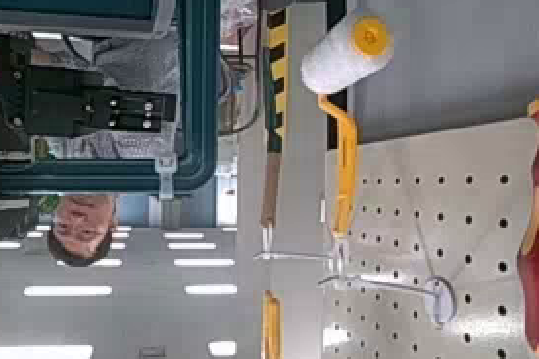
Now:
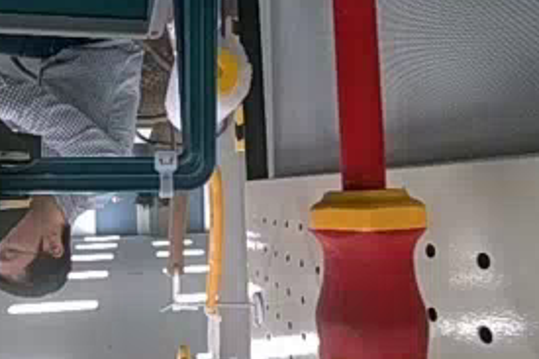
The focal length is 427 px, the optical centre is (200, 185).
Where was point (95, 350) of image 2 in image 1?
[109, 334]
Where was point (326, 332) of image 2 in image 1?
out of view
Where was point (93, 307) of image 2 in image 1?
[106, 293]
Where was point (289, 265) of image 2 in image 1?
[380, 217]
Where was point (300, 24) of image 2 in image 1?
[393, 10]
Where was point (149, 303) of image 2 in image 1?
[162, 291]
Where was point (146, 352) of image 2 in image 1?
[159, 337]
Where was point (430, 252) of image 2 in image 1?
out of view
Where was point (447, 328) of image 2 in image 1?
out of view
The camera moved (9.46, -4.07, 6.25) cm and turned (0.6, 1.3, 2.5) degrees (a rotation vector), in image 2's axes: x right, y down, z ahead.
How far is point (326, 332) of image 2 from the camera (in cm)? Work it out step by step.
In image 1: out of view, so can't triangulate
Estimated depth ≈ 9.1 cm
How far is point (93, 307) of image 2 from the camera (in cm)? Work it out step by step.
In image 1: (106, 293)
Lens distortion: small
With the camera's turn undone = (106, 293) rotated by (-0.6, -1.3, -2.5) degrees = (100, 303)
Shift in x = 100 - 93 = 7 px, too small to triangulate
Estimated depth ≈ 453.0 cm
